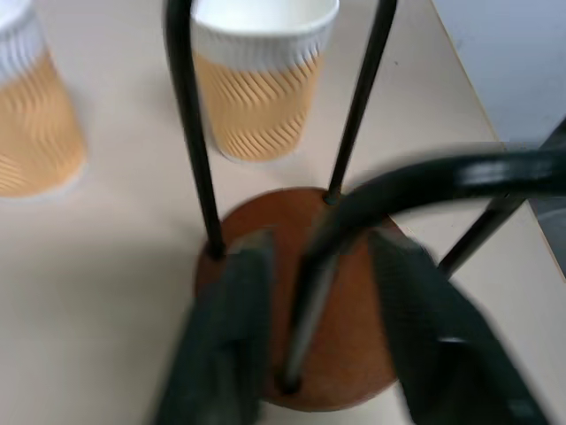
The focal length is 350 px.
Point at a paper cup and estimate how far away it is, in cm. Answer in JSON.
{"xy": [42, 150], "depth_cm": 16.9}
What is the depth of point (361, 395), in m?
0.130
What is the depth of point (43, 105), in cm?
15.7
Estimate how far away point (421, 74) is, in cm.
27.9
